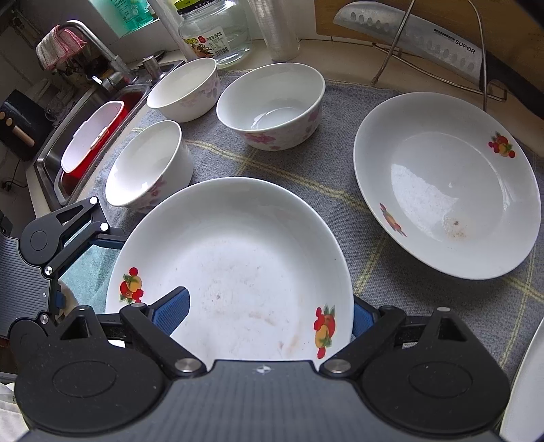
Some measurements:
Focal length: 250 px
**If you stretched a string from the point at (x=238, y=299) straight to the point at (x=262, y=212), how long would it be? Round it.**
Around 6 cm.

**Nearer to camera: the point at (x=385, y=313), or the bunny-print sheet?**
No bunny-print sheet in view, so I can't say.

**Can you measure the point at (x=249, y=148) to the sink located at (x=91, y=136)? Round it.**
It comes to 52 cm.

